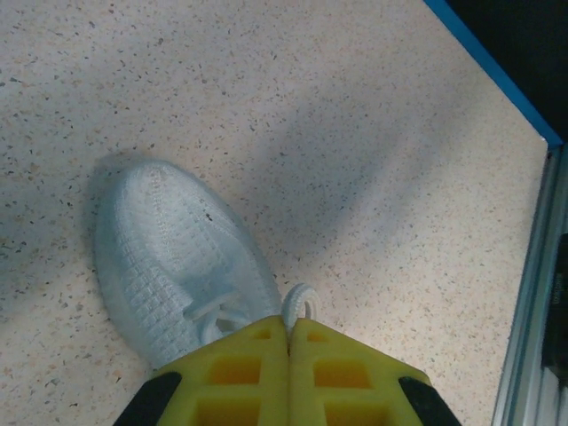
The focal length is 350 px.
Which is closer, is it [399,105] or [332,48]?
[332,48]

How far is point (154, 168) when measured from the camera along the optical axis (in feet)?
0.695

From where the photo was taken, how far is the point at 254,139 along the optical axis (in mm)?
278

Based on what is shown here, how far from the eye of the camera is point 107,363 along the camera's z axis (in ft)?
0.607

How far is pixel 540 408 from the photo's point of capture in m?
0.332

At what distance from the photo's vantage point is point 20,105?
206mm

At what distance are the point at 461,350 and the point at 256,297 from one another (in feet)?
0.706

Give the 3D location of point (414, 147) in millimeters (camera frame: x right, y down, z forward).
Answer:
(140, -70, 372)

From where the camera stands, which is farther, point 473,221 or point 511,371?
point 473,221

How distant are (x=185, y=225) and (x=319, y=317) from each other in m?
0.118

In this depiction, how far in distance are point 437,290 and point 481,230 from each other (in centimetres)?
11.1

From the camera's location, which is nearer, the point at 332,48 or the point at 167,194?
the point at 167,194

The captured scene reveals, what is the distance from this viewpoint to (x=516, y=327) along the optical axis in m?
0.357

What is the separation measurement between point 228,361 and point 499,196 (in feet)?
1.465

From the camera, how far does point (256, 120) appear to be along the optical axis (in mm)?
285

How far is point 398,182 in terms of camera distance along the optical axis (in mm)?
342

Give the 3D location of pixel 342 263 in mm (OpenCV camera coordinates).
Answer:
(47, 41, 278)
